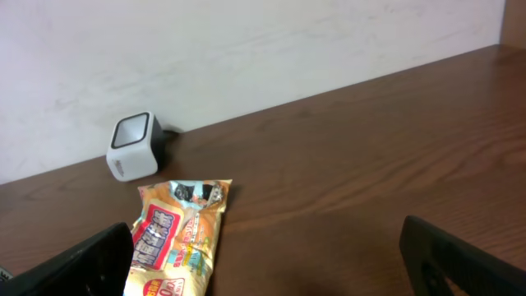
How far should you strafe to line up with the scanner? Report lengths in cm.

Left 22.7 cm.

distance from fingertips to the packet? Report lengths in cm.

23.2 cm.

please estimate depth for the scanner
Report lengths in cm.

47.0 cm.

